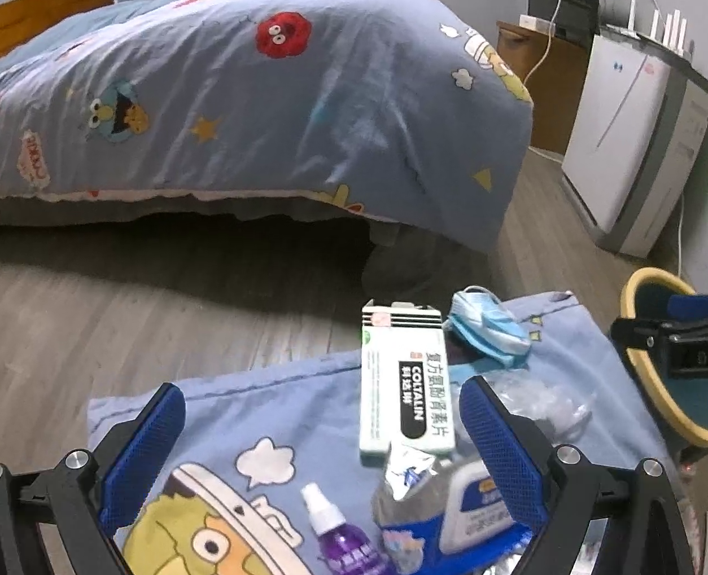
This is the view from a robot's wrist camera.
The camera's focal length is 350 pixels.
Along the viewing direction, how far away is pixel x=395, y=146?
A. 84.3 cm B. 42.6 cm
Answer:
B
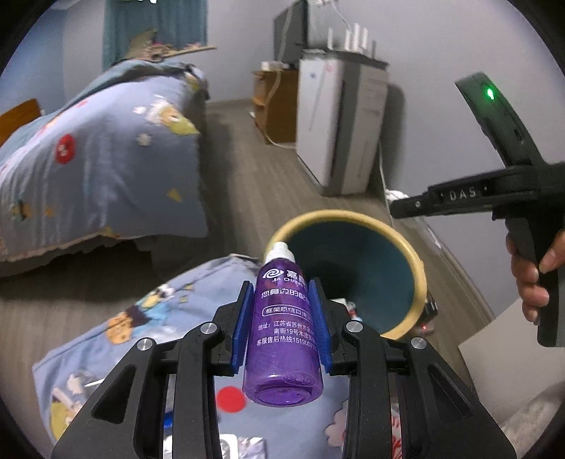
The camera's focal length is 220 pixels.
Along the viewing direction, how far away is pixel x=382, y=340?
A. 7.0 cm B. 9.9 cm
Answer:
A
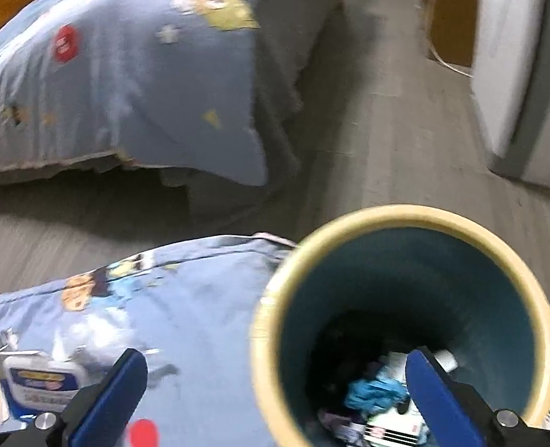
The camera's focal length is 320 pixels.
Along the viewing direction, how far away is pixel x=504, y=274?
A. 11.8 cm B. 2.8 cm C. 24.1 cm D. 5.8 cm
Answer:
C
